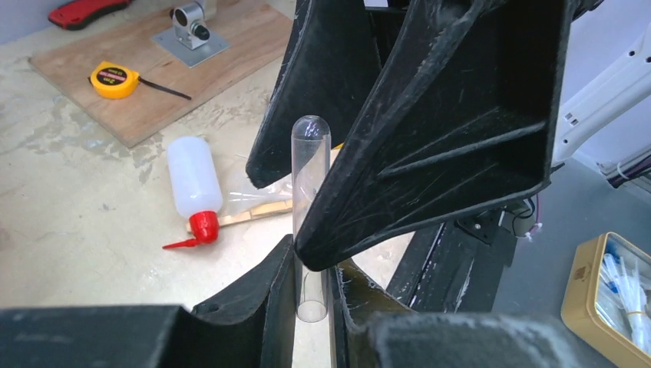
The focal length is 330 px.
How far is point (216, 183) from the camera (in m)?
0.444
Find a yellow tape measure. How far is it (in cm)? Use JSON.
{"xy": [114, 80], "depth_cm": 49.6}
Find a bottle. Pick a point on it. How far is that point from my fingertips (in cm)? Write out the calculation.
Where the fingertips would meet: pixel (313, 240), depth ≈ 14.8 cm
Bottle: pixel (193, 175), depth ≈ 42.7 cm
Forward = object depth - fingertip depth = 42.7 - 14.8 = 27.9 cm
Right of the fingertips ≈ -16.9 cm
Down from the fingertips ≈ -3.7 cm
Distance = √(forward² + right² + down²) = √(27.9² + (-16.9)² + (-3.7)²) = 32.8 cm
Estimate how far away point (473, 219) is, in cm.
56.6
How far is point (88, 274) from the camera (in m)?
0.384
